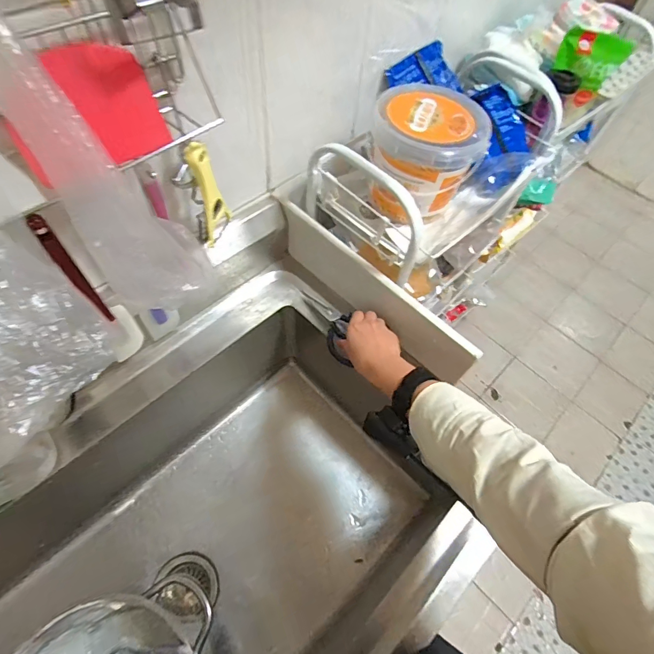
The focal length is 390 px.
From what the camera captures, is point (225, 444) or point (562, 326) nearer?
point (225, 444)

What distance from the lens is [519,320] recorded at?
1633 mm

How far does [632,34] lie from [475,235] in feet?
1.815

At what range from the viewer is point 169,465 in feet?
2.459

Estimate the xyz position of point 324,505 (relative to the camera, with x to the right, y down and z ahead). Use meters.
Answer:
(-0.006, 0.335, 0.738)

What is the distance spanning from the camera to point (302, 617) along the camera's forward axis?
2.129 feet

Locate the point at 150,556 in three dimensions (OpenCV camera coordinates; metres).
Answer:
(-0.301, 0.392, 0.669)

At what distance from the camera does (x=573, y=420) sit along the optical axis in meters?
1.431

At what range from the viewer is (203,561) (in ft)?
2.216

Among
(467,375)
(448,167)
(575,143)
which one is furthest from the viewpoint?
(467,375)

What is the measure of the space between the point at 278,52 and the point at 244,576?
80.6 centimetres

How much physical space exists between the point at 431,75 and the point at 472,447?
657 mm

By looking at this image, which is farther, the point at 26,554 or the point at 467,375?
the point at 467,375

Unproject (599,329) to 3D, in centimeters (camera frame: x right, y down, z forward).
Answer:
(112.2, 1.2, 161.6)

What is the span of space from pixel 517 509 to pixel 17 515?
796 millimetres

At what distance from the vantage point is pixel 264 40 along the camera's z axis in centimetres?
47.8

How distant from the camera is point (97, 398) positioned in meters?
0.586

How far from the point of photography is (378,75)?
66.3 cm

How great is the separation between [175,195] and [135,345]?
22.3 cm

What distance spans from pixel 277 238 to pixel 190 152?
0.898ft

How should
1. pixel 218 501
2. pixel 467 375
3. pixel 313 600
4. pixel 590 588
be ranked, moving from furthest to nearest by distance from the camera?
pixel 467 375 > pixel 218 501 > pixel 313 600 > pixel 590 588

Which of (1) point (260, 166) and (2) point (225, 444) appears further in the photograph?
(2) point (225, 444)

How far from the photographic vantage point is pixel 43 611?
622 millimetres
